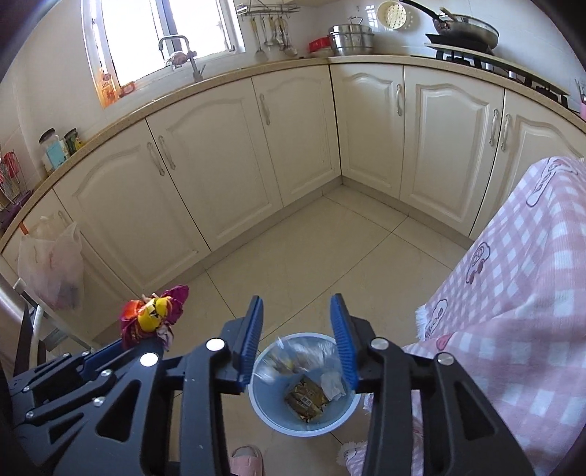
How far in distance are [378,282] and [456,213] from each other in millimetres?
481

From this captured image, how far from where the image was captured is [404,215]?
108.1cm

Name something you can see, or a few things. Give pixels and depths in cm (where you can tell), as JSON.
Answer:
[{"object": "frying pan", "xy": [465, 27]}, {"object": "plastic bag", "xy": [51, 267]}, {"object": "pale crumpled scrap", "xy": [331, 384], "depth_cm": 56.4}, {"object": "steel pot", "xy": [351, 38]}, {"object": "wrapper", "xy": [154, 314], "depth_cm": 11.5}, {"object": "brown printed packet", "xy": [306, 397], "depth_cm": 55.2}]

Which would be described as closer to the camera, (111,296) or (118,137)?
(118,137)

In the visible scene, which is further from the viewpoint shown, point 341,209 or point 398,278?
point 341,209

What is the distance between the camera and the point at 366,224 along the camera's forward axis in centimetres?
108.8

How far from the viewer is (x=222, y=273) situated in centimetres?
101.6

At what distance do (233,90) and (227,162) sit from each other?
0.967 feet

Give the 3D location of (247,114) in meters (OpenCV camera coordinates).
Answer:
(-0.190, -0.517, 0.773)

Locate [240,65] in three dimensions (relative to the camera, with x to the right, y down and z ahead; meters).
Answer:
(-0.350, -1.143, 1.070)

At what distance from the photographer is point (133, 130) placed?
1.755 feet

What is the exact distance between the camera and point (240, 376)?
0.225ft

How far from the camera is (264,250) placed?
1.076 metres

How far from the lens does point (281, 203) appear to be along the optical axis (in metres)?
1.143

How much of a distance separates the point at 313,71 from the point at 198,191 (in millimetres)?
756

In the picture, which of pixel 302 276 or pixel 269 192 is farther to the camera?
pixel 269 192

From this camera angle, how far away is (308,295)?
86.8 centimetres
